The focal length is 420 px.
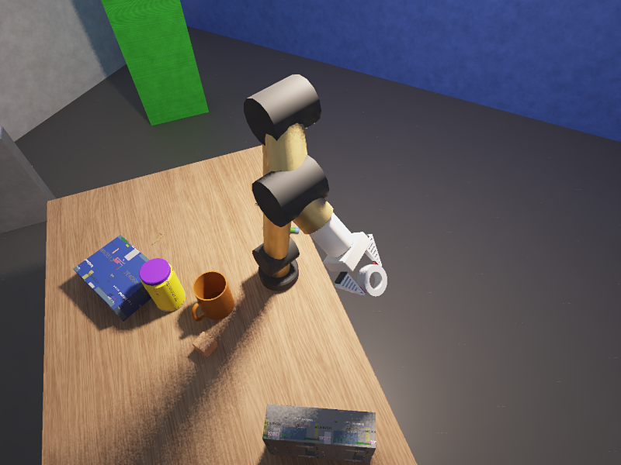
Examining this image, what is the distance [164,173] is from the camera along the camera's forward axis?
1441 millimetres

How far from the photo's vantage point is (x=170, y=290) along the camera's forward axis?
1.049 meters

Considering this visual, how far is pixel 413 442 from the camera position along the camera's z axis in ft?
5.203

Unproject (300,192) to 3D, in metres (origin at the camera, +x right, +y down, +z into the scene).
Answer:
(-0.015, -0.060, 0.638)

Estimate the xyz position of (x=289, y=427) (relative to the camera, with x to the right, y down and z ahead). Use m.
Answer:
(-0.039, 0.367, 0.797)

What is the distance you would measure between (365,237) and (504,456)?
1.312 metres

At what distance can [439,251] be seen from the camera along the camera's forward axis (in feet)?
6.930

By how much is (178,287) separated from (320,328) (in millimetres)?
376

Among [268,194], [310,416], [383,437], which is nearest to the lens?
[268,194]

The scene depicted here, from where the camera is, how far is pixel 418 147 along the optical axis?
2587mm

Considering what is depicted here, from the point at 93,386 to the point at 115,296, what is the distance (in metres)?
0.215

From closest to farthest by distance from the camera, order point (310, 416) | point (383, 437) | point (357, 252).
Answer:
point (357, 252) < point (310, 416) < point (383, 437)

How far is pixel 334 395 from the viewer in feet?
3.196

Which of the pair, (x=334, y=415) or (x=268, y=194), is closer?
(x=268, y=194)

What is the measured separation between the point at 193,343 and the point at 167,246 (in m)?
0.351

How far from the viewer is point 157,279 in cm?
100.8

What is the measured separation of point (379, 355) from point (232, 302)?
914mm

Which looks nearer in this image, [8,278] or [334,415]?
[334,415]

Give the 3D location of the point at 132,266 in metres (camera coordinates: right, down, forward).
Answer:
(-0.474, 0.092, 1.127)

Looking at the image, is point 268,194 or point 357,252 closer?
point 268,194

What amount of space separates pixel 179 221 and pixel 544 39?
7.458 ft

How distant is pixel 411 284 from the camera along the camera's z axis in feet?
6.561

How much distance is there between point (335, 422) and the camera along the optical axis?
80.0cm
